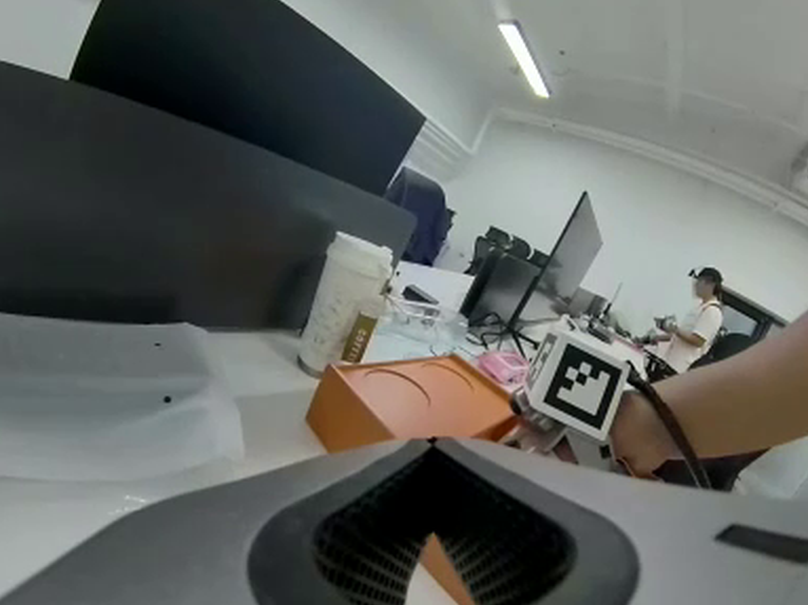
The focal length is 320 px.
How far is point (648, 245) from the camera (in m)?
3.36
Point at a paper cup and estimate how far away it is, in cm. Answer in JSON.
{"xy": [344, 296], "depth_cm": 38.7}
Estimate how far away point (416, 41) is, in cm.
337.9
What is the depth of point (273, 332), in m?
0.47
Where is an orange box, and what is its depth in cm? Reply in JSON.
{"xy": [406, 403], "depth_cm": 33.5}
